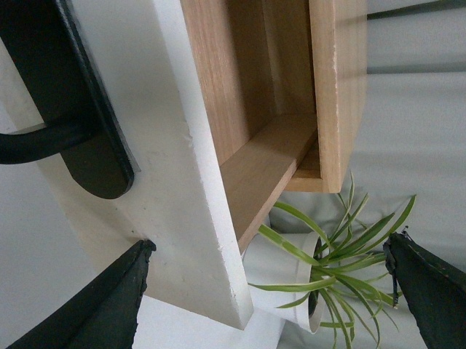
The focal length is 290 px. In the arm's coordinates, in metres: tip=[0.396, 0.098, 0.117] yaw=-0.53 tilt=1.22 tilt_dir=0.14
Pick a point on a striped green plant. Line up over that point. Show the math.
Striped green plant: pixel (328, 270)
Spot straight below the gripper: (117, 232)
Offset right in the image ≈ 0.410 m
Offset up in the image ≈ -0.090 m
Image right, in the arm's axes = (cos(yaw), sin(yaw)) = (cos(-0.53), sin(-0.53)) = (0.863, -0.506)
Image up, in the arm's axes = (-sin(yaw), cos(yaw)) = (0.506, 0.863)
Move = offset right * image right + offset up * image up = 0.410 * (0.863, -0.506) + (-0.090) * (0.506, 0.863) = (0.308, -0.285) m
Goal = tip + move = (0.396, 0.098) + (0.308, -0.285) = (0.704, -0.187) m
Length of the move = sqrt(0.308^2 + (-0.285)^2) = 0.420 m
Lined up before moving (within 0.02 m)? 0.420 >= 0.02, so no
